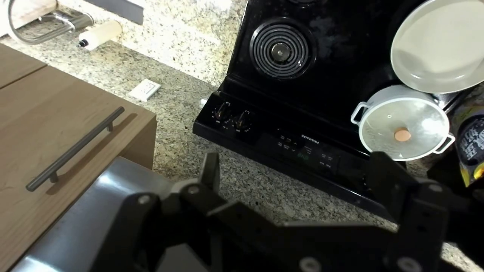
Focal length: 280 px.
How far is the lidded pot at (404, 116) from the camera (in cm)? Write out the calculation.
True span ≈ 25.3 cm
Edge pixels: (384, 88), (419, 158)
Span in pixels = √((419 - 384)² + (158 - 88)²) = 78 px
Depth = focal length × true span / span in pixels = 280 × 25.3 / 78 = 90.8 cm
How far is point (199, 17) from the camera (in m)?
1.035
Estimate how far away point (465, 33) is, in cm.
76.7
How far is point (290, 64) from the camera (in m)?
0.982
